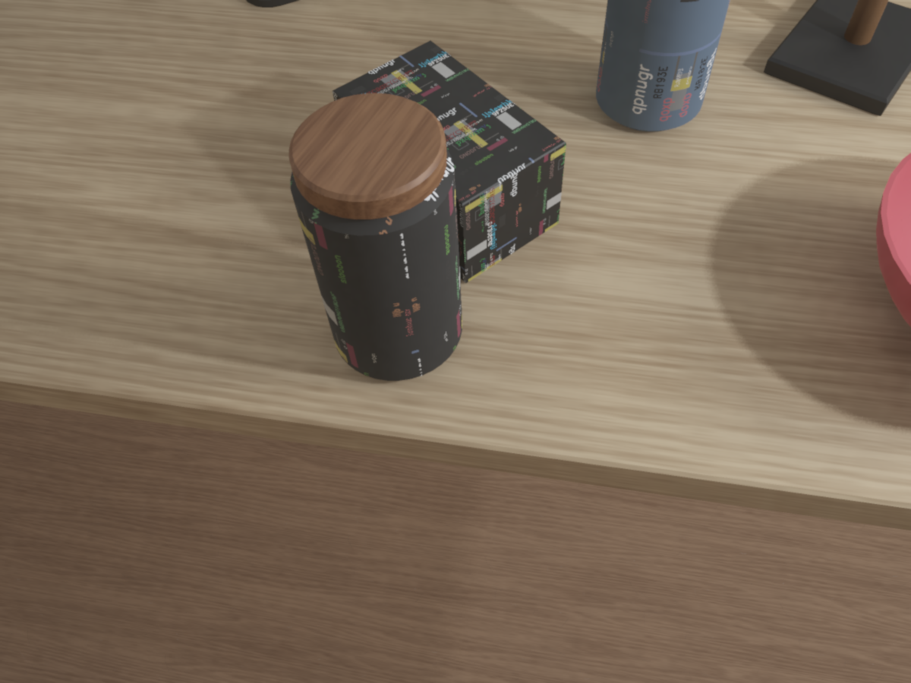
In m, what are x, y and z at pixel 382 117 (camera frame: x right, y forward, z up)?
(-0.034, 0.371, 0.104)

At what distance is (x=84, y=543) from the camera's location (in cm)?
129.3

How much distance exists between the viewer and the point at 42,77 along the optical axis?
0.641 m

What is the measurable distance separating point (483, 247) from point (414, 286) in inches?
4.17

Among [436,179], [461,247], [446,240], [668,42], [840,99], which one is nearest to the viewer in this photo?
[436,179]

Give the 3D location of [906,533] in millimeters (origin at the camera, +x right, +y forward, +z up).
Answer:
(705, 1250, -300)

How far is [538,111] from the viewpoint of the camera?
59.4 cm

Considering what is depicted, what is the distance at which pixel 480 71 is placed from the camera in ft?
2.046

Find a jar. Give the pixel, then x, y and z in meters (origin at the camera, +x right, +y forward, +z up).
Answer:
(381, 231), at (-0.033, 0.357, 0.049)

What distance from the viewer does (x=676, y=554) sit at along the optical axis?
4.085 feet

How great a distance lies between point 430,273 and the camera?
39.4cm

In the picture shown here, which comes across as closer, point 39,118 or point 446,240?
point 446,240

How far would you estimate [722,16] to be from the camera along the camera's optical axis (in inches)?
20.10

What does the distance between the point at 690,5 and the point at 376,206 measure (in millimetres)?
271

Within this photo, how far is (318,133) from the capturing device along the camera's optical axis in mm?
367

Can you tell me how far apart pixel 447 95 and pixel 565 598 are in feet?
2.998

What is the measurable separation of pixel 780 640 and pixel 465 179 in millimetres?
1001

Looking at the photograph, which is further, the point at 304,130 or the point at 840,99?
the point at 840,99
